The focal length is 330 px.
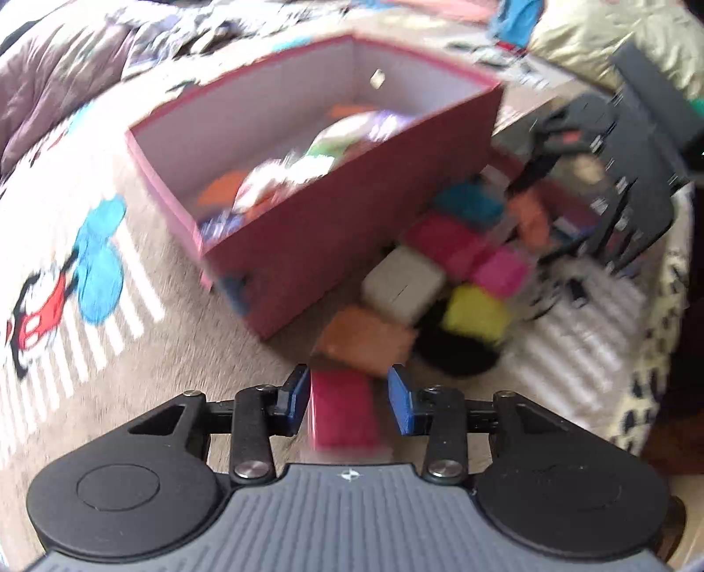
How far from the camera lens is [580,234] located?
0.825 ft

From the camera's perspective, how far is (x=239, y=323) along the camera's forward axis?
23.2cm

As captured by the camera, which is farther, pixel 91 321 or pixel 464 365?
pixel 91 321

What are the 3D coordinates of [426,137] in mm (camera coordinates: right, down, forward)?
(51, -103, 197)

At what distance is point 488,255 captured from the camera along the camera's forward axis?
0.757 feet

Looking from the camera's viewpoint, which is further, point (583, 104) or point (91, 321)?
point (91, 321)

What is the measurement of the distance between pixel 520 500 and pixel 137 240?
35.5cm

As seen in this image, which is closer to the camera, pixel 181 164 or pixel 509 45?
pixel 181 164

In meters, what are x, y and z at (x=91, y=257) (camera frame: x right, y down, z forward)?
(-0.281, -0.039, 0.278)

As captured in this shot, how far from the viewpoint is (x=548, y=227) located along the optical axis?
10.29 inches

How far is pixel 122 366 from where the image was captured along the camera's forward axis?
21.5 centimetres

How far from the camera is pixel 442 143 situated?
215 mm

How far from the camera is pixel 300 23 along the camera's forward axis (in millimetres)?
673

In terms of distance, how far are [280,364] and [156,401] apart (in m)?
0.099

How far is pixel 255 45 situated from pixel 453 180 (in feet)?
2.119

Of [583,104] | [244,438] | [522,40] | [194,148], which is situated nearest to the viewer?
[244,438]

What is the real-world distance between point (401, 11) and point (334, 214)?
3.209 feet

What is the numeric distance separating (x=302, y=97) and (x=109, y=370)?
35.2cm

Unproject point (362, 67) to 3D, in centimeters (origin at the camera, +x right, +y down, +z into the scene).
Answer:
(1.5, -26.7, 32.5)

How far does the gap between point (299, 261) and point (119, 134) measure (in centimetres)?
51.1

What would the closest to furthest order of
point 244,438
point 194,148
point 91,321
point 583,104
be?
1. point 244,438
2. point 583,104
3. point 91,321
4. point 194,148

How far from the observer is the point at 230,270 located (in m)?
0.160

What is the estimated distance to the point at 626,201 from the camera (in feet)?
0.587
